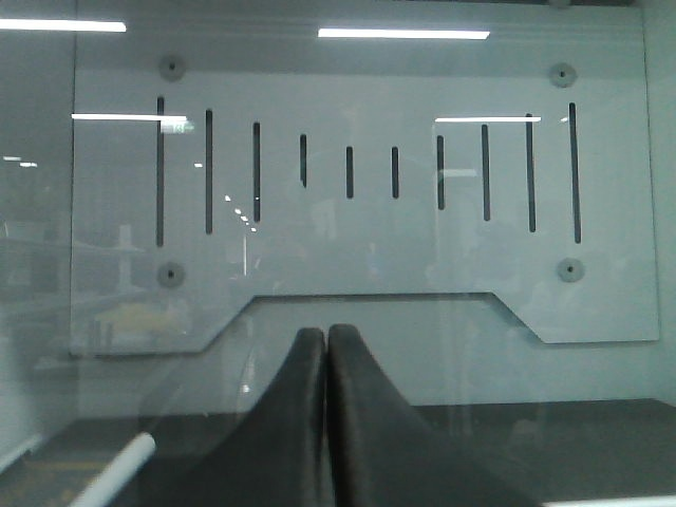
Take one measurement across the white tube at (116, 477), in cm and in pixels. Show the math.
Real size ≈ 3.8 cm
Edge pixels: (105, 467), (125, 486)
Size in pixels = sqrt((125 - 105)^2 + (486 - 467)^2) = 28 px
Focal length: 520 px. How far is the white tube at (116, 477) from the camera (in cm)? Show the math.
Distance from the camera = focal length * real size / size in pixels = 520 * 3.8 / 28 = 70.6 cm
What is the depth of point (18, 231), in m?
0.873
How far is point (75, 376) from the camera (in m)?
1.062
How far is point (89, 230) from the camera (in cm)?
107.1
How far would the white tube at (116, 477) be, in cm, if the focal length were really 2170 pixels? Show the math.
Distance from the camera = focal length * real size / size in pixels = 2170 * 3.8 / 28 = 294.5 cm
